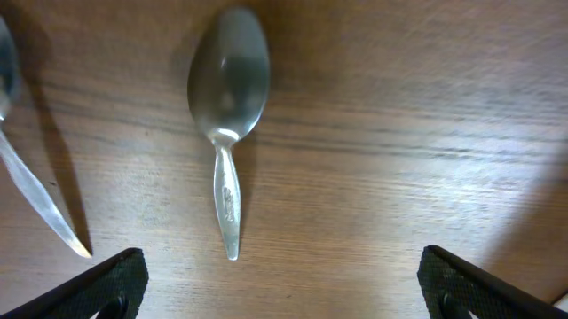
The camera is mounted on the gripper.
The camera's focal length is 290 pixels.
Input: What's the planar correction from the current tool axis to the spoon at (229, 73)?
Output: 1.7 cm to the left, then 5.6 cm up
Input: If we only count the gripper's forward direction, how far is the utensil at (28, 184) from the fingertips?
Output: 3.4 cm
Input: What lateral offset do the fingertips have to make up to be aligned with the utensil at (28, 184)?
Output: 10.9 cm to the left
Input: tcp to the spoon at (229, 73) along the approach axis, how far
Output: 2.6 cm
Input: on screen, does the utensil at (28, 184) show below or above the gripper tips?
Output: above
